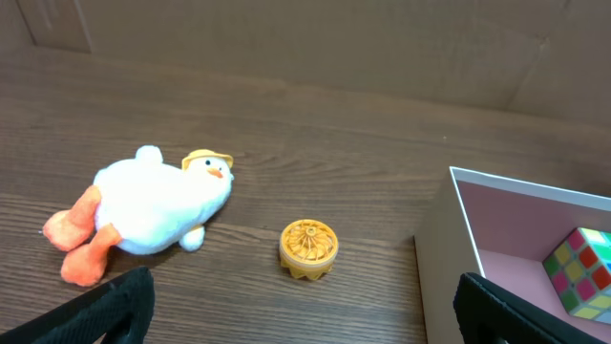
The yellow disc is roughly 5.0 centimetres across.
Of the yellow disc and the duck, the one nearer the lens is the duck.
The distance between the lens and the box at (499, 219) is 29.0 centimetres.
